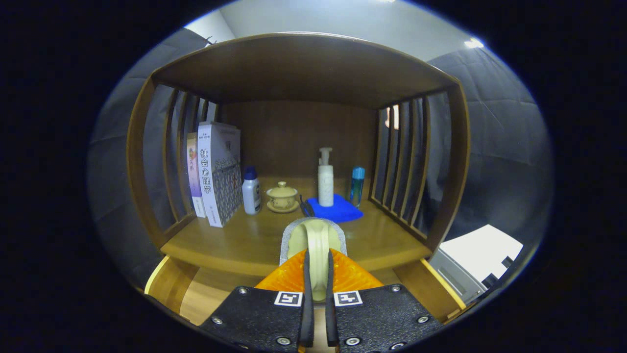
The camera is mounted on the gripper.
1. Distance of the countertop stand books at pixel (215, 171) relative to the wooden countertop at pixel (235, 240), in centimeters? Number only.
16.4
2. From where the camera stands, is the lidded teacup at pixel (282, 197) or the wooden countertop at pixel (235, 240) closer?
wooden countertop
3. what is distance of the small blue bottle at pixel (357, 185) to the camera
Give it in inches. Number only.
17.0
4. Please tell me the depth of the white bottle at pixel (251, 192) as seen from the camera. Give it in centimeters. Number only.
36.1
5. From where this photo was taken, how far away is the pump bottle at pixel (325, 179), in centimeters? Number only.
42.7
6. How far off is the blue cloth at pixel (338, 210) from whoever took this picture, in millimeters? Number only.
399
